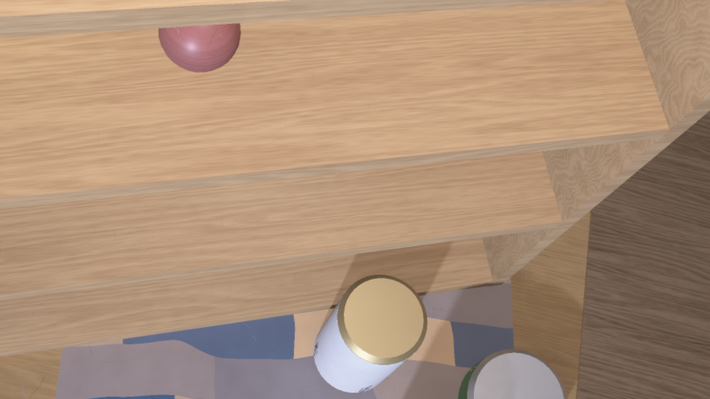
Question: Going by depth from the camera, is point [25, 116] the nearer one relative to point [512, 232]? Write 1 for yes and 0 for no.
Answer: 1

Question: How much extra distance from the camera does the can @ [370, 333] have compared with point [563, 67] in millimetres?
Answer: 121 millimetres.

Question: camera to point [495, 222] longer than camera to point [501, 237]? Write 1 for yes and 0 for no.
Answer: 0

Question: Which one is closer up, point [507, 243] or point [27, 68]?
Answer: Point [27, 68].

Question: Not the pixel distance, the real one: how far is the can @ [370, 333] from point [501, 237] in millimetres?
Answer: 178 millimetres.

